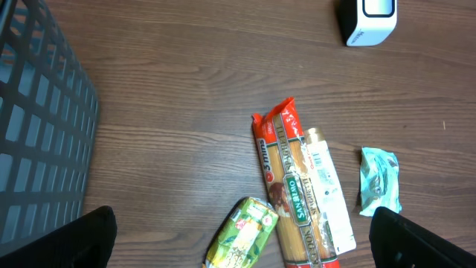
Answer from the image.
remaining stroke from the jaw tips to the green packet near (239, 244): 177 mm
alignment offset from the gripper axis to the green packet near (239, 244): 1 mm to the right, then 229 mm down
